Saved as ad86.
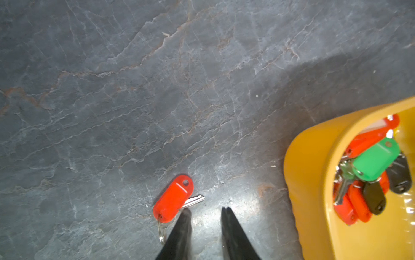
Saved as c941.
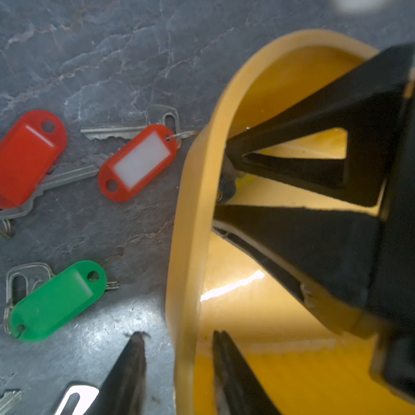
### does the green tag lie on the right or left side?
left

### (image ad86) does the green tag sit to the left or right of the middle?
right

